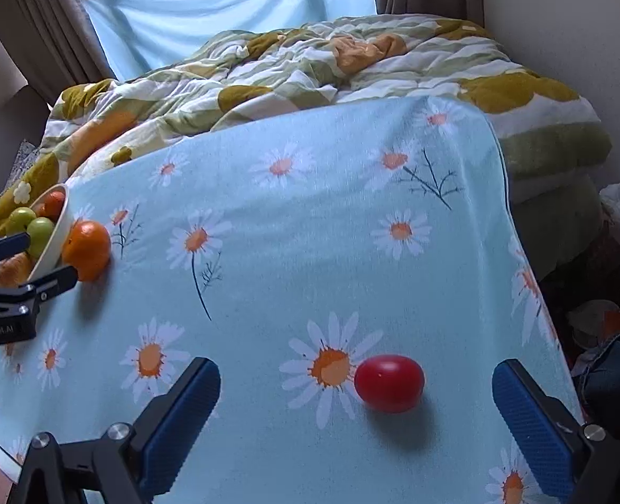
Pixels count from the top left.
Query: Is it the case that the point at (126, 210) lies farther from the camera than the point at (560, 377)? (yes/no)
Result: yes
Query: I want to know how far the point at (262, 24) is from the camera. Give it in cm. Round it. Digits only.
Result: 123
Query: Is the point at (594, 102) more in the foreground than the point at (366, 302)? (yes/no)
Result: no
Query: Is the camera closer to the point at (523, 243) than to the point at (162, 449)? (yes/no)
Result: no
